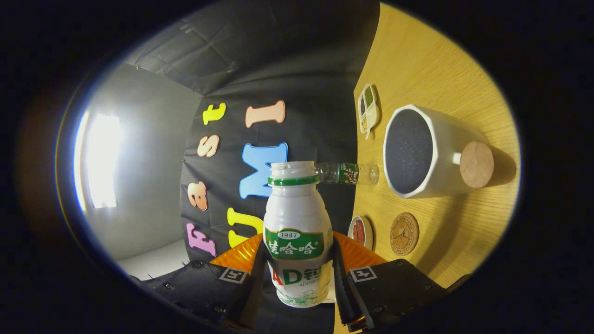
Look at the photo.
Depth-wise, which is further back, the round cork coaster at (404, 234) or the small divided dish at (367, 109)?
Of the round cork coaster at (404, 234) and the small divided dish at (367, 109), the more remote from the camera is the small divided dish.
What's the camera's distance to the white juice bottle at (297, 232) (centimetres)?
The range from the camera to the white juice bottle at (297, 232) is 9.2 cm.
quick check: the small round dish at (360, 231) or point (230, 169) closer to cam?
Of the small round dish at (360, 231) and point (230, 169), the shallower in depth is the small round dish at (360, 231).
Camera distance of point (352, 260) (centimetres)?
Point (352, 260) appears at a camera distance of 8.3 cm.
Looking at this photo, is point (205, 148) or point (371, 132) farther from where the picture was taken?
Comparing point (371, 132) and point (205, 148), the more distant object is point (205, 148).
In this picture, how far from the camera is point (272, 80) (centimetres)?
Judging by eye, point (272, 80) is 78.8 cm from the camera.
what depth is point (374, 68) at
Measure in centimetres.
The camera is separated from point (374, 68) by 35.3 cm.
